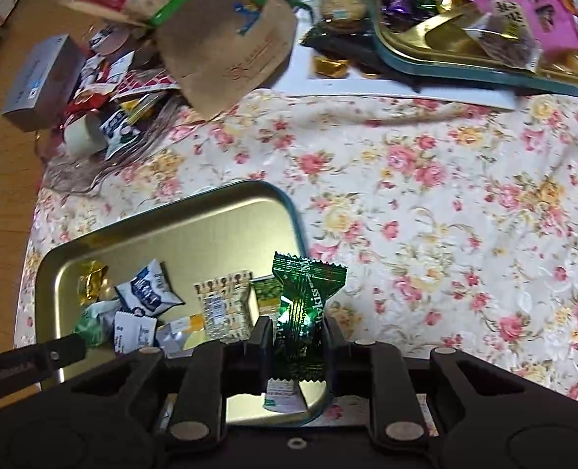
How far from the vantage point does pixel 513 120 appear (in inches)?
11.25

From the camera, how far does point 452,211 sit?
29.0cm

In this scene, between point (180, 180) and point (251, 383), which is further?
point (180, 180)

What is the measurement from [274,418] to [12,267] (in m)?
0.940

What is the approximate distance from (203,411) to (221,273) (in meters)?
0.264

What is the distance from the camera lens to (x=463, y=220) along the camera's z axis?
285 millimetres

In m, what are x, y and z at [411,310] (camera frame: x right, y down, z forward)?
(0.098, 0.061, 0.278)

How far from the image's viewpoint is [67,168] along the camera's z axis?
37.5cm

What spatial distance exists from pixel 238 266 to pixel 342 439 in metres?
0.270

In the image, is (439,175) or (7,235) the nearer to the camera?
(439,175)

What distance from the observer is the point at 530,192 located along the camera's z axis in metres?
0.271

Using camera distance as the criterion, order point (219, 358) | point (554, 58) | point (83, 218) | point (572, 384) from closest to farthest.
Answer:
1. point (219, 358)
2. point (572, 384)
3. point (554, 58)
4. point (83, 218)

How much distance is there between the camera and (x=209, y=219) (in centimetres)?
33.9

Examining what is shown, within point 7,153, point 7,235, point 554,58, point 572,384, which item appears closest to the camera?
point 572,384

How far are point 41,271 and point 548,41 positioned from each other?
581 millimetres

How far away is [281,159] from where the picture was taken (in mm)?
338

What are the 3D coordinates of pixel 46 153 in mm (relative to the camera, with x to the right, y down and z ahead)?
(-318, -105, 394)

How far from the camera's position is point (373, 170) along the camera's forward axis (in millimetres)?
316

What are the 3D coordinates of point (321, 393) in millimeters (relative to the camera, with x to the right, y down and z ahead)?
(26, 129, 275)

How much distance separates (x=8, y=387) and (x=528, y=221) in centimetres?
37.4

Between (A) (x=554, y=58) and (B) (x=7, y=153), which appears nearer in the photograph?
(A) (x=554, y=58)

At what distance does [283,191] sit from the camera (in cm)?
33.0

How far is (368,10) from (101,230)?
1.150 ft
